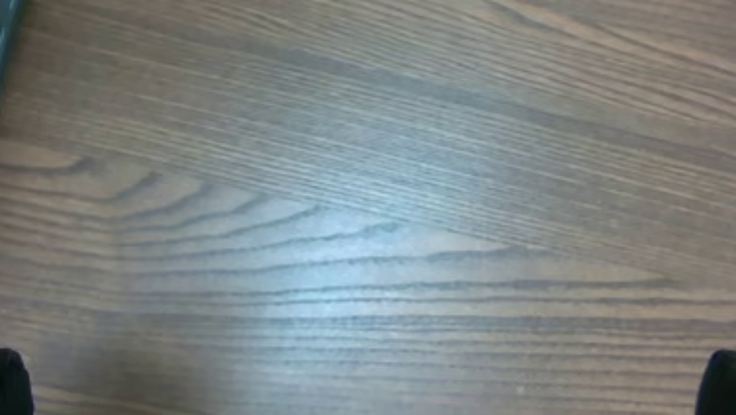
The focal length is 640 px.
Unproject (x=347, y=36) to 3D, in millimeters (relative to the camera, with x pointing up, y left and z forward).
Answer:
(107, 13, 391)

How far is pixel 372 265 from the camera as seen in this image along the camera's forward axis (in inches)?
14.58

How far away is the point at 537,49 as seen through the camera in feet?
1.362

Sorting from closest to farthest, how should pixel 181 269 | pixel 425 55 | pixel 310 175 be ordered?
1. pixel 181 269
2. pixel 310 175
3. pixel 425 55

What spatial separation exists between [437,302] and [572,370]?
0.297 feet

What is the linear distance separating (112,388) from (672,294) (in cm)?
33.3

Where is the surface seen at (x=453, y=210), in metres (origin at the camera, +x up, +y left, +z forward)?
(-0.001, -0.051, 0.385)

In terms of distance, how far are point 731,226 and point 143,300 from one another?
0.368m

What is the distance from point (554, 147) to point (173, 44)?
0.802ft

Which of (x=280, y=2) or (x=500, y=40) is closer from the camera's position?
(x=280, y=2)

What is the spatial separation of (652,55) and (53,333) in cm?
40.9

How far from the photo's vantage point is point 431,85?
1.300 feet

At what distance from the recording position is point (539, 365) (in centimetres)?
38.0

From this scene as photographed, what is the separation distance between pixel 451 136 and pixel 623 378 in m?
0.177

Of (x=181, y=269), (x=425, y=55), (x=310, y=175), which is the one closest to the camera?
(x=181, y=269)

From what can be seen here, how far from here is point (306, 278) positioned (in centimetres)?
36.2

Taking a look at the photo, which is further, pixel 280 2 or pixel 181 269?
pixel 280 2

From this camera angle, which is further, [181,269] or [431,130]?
[431,130]

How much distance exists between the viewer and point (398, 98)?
0.390 meters

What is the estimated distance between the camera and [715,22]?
0.447 meters

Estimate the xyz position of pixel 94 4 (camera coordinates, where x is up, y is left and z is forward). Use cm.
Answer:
(12.0, 16.1, 36.3)

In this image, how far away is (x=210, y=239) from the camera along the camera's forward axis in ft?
1.164

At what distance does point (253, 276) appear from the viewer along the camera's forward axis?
0.356 meters
